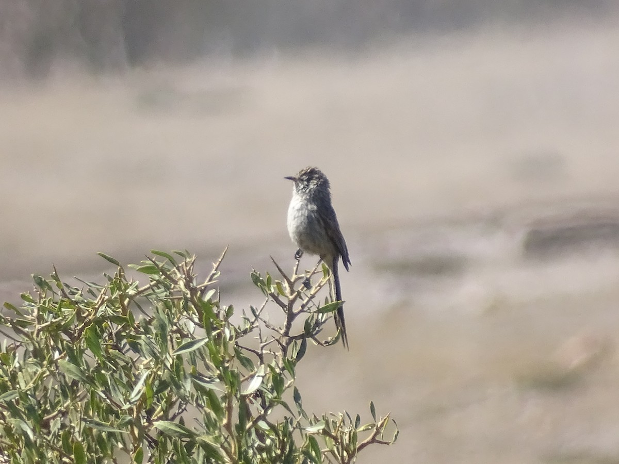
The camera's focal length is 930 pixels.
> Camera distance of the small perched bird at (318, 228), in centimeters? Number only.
75.7
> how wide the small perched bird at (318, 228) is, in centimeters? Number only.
4.0
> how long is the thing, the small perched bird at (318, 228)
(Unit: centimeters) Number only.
15.0
